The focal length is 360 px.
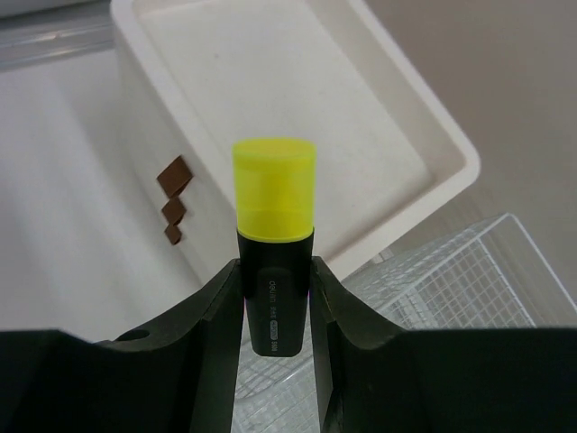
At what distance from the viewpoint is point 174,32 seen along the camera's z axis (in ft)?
0.921

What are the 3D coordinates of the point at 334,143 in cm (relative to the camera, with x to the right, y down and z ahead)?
(3.7, -6.2, 29.6)

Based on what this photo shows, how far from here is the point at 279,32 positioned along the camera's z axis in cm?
31.7

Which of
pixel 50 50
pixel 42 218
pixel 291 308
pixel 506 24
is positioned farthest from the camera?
pixel 50 50

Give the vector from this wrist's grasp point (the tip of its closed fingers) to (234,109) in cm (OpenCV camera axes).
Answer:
(-3.8, -10.4, 12.6)

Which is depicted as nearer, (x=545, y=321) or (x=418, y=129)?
(x=418, y=129)

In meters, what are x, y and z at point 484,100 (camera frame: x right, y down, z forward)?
(0.198, -0.121, 0.360)

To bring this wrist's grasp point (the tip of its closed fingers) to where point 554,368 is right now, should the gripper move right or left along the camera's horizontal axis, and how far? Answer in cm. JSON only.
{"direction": "right", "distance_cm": 2.8}

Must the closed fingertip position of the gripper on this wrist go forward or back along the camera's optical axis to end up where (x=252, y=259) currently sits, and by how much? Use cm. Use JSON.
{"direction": "back", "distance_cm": 2.2}

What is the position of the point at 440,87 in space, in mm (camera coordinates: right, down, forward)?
(166, -145, 392)

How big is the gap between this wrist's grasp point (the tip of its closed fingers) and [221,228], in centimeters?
14.0

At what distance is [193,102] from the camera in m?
0.264

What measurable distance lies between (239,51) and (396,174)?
168 mm

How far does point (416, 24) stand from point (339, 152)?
0.204 m

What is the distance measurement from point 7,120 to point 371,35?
0.457m

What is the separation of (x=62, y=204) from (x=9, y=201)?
55 millimetres

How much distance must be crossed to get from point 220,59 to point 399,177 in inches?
7.02

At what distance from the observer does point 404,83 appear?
0.301 metres

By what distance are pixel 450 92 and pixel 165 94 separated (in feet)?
0.983

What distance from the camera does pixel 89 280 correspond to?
1.380 ft

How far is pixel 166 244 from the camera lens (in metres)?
0.465

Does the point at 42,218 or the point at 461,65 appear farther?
the point at 42,218

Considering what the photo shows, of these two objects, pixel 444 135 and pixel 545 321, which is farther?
pixel 545 321

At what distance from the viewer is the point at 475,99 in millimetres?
367

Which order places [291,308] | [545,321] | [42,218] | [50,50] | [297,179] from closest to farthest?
[297,179], [291,308], [545,321], [42,218], [50,50]

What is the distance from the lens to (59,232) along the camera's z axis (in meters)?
0.427

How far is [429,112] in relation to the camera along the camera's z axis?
296 mm
